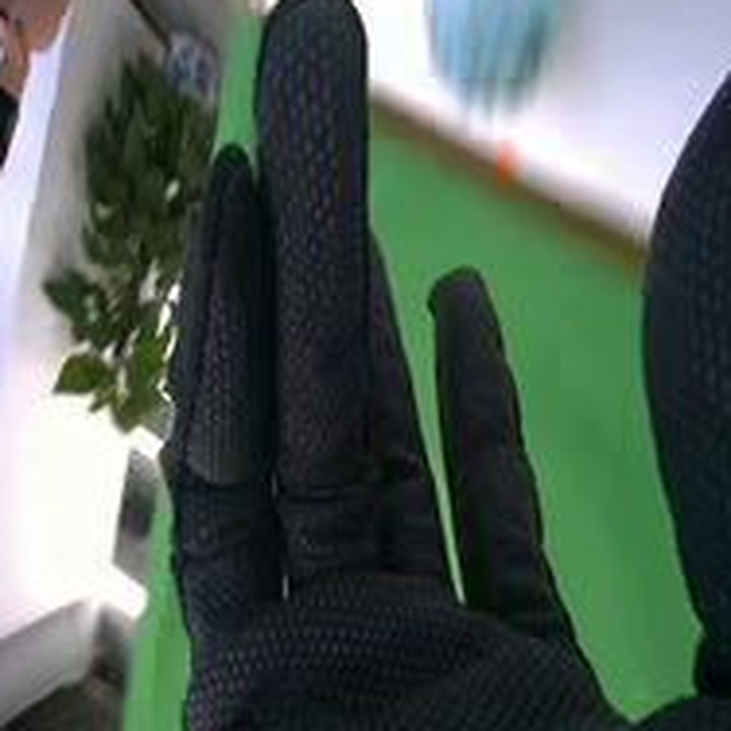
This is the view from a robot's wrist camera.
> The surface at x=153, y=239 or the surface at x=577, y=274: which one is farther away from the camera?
the surface at x=153, y=239
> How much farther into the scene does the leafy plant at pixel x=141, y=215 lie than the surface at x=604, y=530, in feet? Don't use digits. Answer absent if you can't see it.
five feet
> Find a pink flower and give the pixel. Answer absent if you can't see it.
absent
